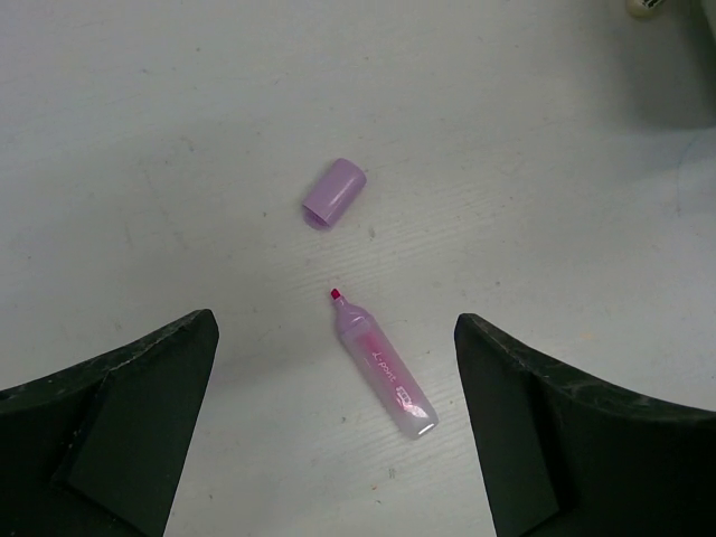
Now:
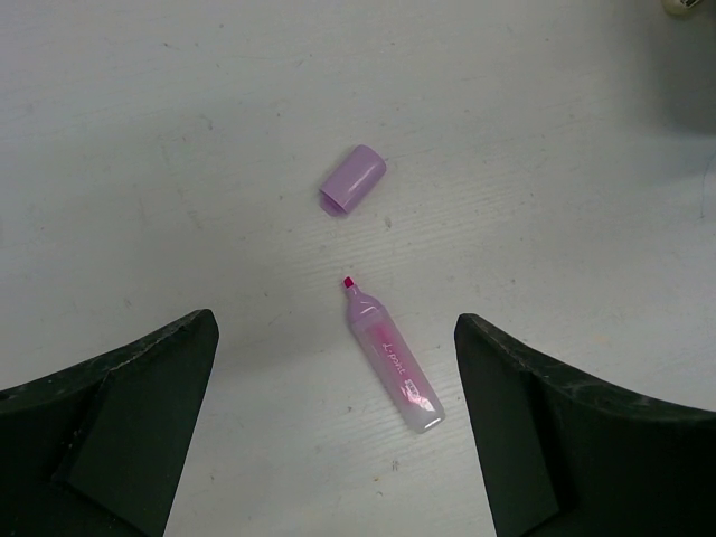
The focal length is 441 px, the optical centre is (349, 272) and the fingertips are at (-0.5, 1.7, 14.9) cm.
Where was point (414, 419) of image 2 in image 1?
[407, 426]
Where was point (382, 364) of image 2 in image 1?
[372, 372]
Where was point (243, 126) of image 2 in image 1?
[224, 147]
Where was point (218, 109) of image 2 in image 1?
[198, 130]
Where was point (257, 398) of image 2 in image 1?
[251, 414]
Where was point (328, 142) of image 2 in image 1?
[308, 157]
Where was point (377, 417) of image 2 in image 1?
[371, 426]
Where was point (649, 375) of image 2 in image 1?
[637, 369]
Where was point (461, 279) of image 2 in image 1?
[447, 284]
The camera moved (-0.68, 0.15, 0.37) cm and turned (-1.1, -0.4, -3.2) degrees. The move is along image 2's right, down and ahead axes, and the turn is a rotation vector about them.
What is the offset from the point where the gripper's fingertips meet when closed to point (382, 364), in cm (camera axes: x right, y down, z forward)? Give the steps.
Match in image 1: (372, 372)
Lens distortion: small
Corrected for the turn = (372, 372) rotated by (1.1, 0.4, 3.2) degrees = (370, 364)
Shift in x = 370 - 382 = -12 px
Pixels from centre = 370 - 349 = 21 px
Depth = (focal length · move right - pixels from centre · move ahead) / shift = (441 · (-0.68) - 21 · 0.37) / (-12) = (-299.88 - 7.77) / (-12) = -307.65 / (-12) = 25.6 cm
Right of the camera = (x - centre x) · depth / focal length = (382 - 349) · 25.6 / 441 = 1.9 cm
Down from the camera = (y - centre y) · depth / focal length = (364 - 272) · 25.6 / 441 = 5.3 cm
From the fingertips = (right, down, depth) - fingertips = (1.9, 5.3, 25.6) - (-0.5, 1.7, 14.9) = (2.4, 3.6, 10.7) cm
Would the fingertips close on that exact spot? no
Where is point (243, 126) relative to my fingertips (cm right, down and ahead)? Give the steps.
Match in image 1: (224, 147)
Lens distortion: small
Corrected for the turn = (224, 147) rotated by (1.1, 0.4, 3.2) degrees = (234, 131)
Shift in x = 234 - 243 = -9 px, too small to triangulate
Depth by eye ≈ 27.7 cm
Right of the camera = (x - centre x) · depth / focal length = (243 - 349) · 27.7 / 441 = -6.7 cm
Down from the camera = (y - centre y) · depth / focal length = (126 - 272) · 27.7 / 441 = -9.2 cm
From the fingertips = (right, down, depth) - fingertips = (-6.7, -9.2, 27.7) - (-0.5, 1.7, 14.9) = (-6.2, -10.9, 12.8) cm
Would the fingertips close on that exact spot? no
